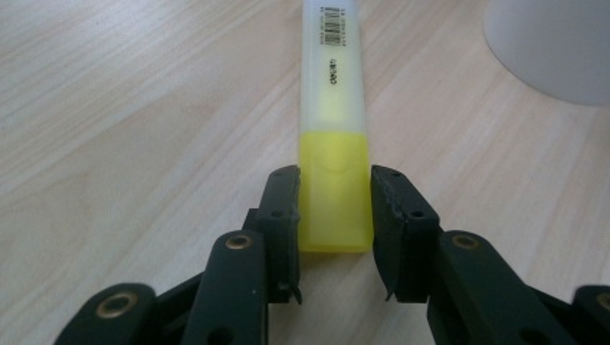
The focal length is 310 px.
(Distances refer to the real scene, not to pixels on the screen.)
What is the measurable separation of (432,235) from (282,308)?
55 mm

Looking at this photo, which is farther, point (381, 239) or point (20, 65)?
point (20, 65)

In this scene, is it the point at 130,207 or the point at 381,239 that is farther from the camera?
the point at 130,207

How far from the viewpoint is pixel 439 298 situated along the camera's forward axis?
0.07 meters

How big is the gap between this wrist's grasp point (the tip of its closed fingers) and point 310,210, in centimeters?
2.5

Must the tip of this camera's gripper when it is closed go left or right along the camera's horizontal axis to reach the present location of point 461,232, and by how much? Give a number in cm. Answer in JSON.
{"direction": "right", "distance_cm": 2.7}

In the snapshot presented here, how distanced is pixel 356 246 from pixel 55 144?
120 mm

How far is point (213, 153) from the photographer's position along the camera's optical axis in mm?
122

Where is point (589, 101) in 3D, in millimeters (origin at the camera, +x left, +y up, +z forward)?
(-128, 32, 140)

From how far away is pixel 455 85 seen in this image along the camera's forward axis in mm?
144

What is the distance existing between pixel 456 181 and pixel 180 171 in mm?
107

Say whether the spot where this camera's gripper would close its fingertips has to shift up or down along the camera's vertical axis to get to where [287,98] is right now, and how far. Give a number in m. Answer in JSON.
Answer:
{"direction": "up", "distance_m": 0.039}

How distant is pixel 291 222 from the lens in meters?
0.07

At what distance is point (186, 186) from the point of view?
0.380 ft

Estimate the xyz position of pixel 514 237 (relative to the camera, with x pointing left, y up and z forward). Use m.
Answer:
(-0.078, -0.024, 0.115)

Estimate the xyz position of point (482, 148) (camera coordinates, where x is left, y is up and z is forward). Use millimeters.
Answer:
(-74, 10, 130)

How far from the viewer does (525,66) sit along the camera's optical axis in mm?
142

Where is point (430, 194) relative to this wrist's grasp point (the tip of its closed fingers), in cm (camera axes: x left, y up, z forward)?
(-3.9, -0.1, 0.7)

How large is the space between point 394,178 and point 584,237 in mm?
87

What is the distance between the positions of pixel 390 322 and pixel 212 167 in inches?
3.28

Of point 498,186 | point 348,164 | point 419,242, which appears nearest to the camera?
point 419,242

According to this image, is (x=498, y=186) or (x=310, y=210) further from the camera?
(x=498, y=186)

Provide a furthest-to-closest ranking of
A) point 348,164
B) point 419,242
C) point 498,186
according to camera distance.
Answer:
1. point 498,186
2. point 348,164
3. point 419,242

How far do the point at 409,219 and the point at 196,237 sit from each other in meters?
0.07

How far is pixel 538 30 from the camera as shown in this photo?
13.1cm

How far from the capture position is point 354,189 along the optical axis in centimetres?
9.3

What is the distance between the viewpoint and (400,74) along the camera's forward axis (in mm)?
144
